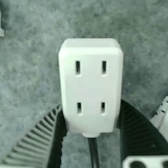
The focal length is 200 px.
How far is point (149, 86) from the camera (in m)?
0.14
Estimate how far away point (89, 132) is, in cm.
11.3
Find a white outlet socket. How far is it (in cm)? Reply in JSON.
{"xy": [91, 80], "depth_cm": 9.8}
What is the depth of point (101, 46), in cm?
9.5
